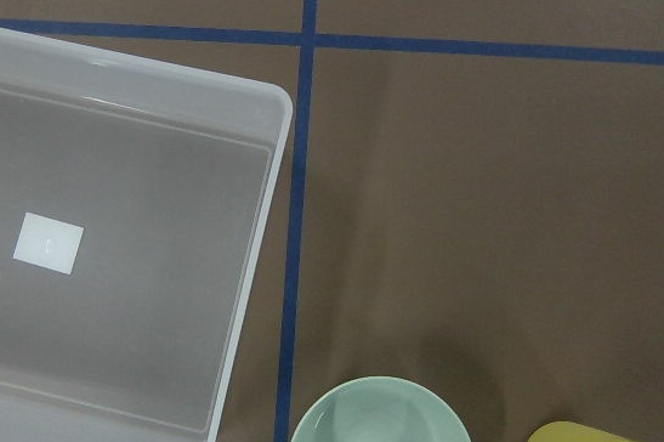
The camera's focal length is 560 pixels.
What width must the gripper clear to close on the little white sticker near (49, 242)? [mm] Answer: The width across the little white sticker near (49, 242) works out to 45 mm.
